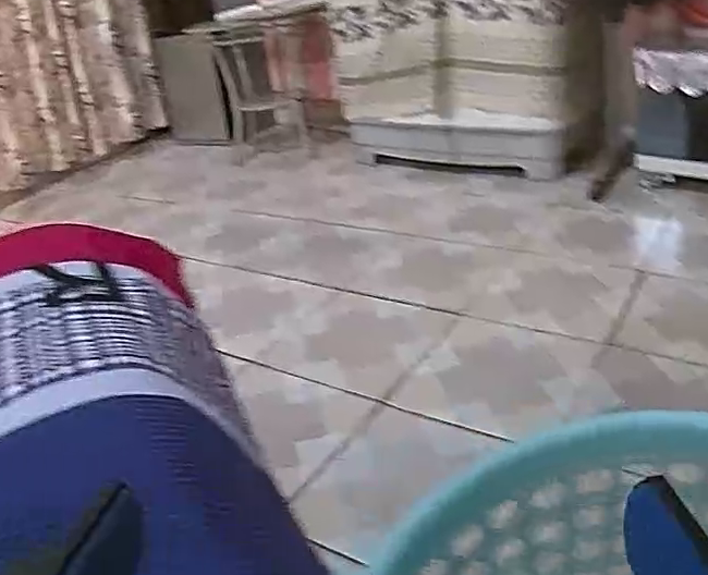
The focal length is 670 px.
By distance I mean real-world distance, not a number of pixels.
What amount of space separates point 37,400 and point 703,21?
6.645ft

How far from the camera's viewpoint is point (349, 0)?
75.66 inches

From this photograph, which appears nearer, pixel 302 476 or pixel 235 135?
pixel 302 476

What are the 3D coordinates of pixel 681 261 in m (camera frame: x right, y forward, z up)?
(0.724, 1.364, 0.059)

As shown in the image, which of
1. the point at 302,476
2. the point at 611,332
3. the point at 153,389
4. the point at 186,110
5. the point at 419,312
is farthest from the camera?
the point at 186,110

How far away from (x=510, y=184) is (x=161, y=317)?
156.2 centimetres

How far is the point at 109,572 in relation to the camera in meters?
0.096

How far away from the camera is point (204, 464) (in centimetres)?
31.3

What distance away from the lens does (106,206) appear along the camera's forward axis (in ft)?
7.424

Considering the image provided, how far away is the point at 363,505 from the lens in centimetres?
90.6

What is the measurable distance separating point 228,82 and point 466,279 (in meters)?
1.594

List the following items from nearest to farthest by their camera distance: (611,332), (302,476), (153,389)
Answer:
(153,389) < (302,476) < (611,332)

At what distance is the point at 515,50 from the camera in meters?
1.714

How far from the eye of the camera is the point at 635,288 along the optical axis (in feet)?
4.263

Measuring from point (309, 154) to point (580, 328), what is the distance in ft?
4.710

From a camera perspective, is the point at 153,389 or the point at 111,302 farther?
the point at 111,302

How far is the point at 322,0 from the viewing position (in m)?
2.102

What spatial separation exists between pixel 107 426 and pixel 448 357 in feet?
3.020

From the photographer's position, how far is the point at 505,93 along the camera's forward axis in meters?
1.794

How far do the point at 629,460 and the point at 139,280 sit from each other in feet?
1.228

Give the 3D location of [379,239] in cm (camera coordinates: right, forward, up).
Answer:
(6.3, 166.9, 12.1)

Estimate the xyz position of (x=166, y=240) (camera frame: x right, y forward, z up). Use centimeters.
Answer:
(-54.3, 188.6, 13.7)

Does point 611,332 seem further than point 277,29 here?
No
